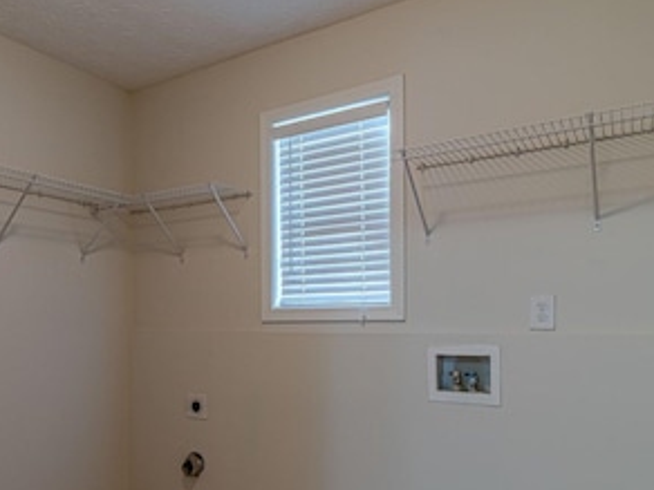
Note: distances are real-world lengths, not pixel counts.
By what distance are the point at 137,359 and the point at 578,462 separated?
2.05 metres

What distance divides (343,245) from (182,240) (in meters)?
0.88

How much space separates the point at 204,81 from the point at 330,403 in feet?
5.57

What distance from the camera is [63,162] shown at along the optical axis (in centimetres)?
259

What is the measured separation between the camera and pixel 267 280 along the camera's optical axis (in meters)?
2.57

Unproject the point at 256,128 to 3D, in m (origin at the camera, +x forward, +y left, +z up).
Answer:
(2.68, 0.36, 0.53)

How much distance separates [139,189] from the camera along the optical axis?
2952mm

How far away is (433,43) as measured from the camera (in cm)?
238

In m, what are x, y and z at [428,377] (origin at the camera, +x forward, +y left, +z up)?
(2.20, -0.36, -0.52)

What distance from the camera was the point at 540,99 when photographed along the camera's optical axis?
2.20 m

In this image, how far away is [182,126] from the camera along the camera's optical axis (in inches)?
113

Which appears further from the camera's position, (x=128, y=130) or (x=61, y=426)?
(x=128, y=130)

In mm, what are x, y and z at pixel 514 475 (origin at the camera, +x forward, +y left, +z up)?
(2036, -632, -825)

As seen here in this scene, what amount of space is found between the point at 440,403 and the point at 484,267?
0.53 meters

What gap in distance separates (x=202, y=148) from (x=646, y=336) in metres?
1.97

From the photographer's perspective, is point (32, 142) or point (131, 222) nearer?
point (32, 142)

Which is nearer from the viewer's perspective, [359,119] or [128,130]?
[359,119]

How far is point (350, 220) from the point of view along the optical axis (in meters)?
2.47

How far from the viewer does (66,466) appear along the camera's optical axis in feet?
7.85

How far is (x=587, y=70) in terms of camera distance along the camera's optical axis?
2149 millimetres

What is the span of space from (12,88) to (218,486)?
2090mm
